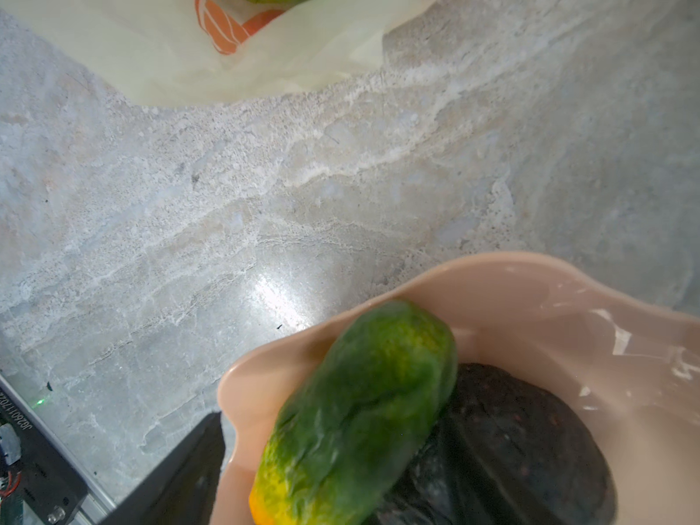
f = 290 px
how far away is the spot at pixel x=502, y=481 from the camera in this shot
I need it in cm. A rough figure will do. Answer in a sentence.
The spot at pixel x=502, y=481 sits 7 cm from the camera.

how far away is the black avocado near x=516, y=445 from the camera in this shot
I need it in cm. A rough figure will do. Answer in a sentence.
The black avocado near x=516, y=445 sits 10 cm from the camera.

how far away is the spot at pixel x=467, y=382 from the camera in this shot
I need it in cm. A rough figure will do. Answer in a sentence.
The spot at pixel x=467, y=382 sits 11 cm from the camera.

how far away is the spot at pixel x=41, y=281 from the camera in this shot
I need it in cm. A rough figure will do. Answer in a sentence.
The spot at pixel x=41, y=281 sits 22 cm from the camera.

